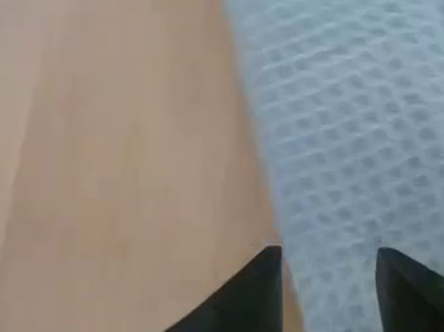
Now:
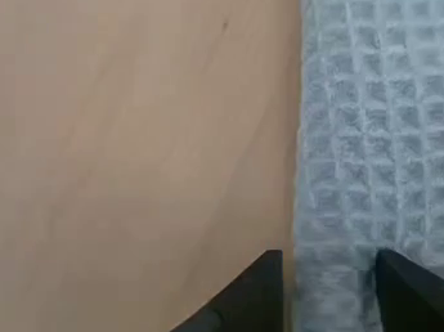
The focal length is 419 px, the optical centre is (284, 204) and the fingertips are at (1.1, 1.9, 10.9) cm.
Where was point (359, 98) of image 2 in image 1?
[288, 114]
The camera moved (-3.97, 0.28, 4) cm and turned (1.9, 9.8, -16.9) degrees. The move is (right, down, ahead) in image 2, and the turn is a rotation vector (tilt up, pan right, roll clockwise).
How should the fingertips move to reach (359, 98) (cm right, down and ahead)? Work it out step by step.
In image 1: (288, 114)
Lens distortion: small
Without the rotation = (288, 114) rotated by (-1.9, -9.8, 16.9) degrees = (241, 122)
Parallax in x = 241 - 359 = -118 px
Pixels from centre = 241 - 284 = -43 px
Depth = (focal length × move right - pixels from centre × move ahead) / parallax = (419 × (-3.97) - (-43) × 4) / (-118) = (-1663.43 - (-172)) / (-118) = -1491.43 / (-118) = 12.6 cm
Right of the camera = (x - centre x) × depth / focal length = (359 - 284) × 12.6 / 419 = 2.3 cm
Down from the camera = (y - centre y) × depth / focal length = (98 - 204) × 12.6 / 419 = -3.2 cm
Offset = (right, down, depth) - fingertips = (2.3, -3.2, 12.6) - (1.1, 1.9, 10.9) = (1.2, -5.1, 1.7) cm
Between the fingers? no
